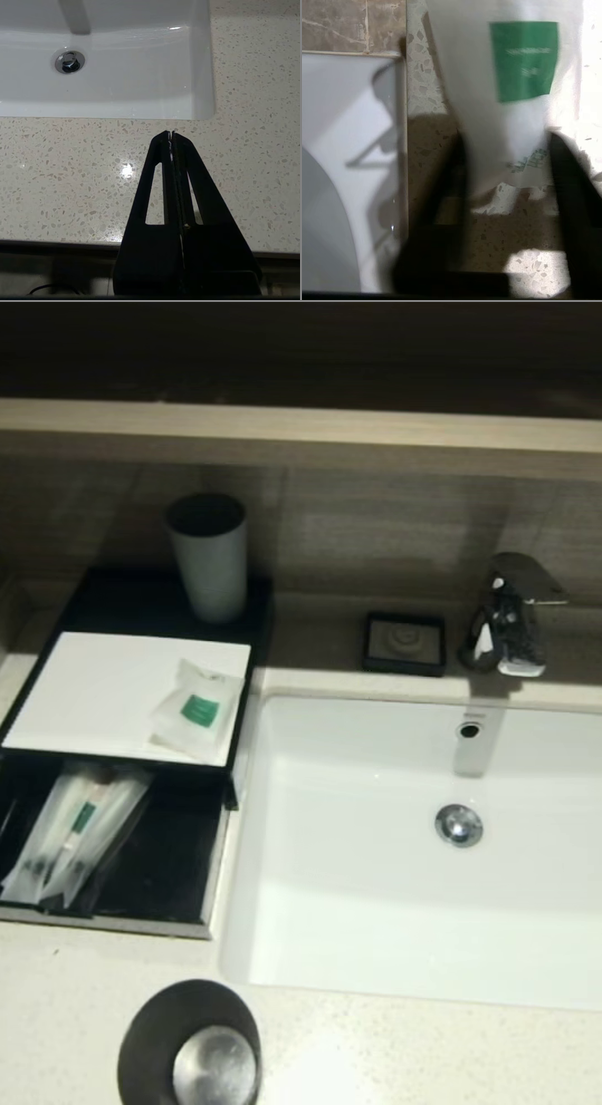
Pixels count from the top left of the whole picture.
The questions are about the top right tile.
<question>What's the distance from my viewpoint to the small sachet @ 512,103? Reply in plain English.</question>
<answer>Looks like 11.1 cm.</answer>
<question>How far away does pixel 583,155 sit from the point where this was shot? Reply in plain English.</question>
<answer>Maybe 12.7 cm.</answer>
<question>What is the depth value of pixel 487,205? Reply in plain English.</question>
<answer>I'd estimate 14.1 cm.</answer>
